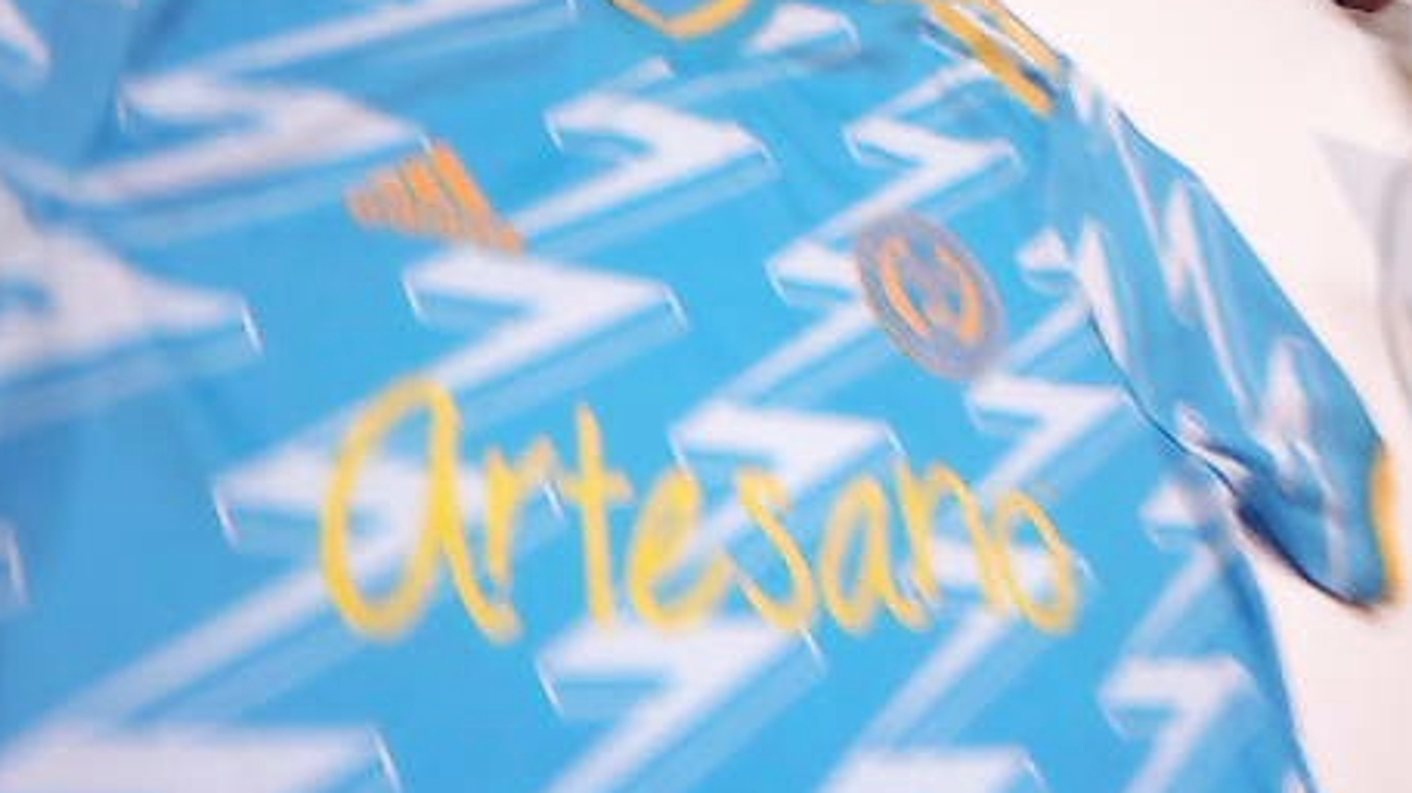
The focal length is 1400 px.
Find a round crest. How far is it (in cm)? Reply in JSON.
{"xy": [924, 289], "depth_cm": 53.9}
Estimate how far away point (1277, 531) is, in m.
0.61
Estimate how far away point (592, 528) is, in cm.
40.6
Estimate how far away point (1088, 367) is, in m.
0.58
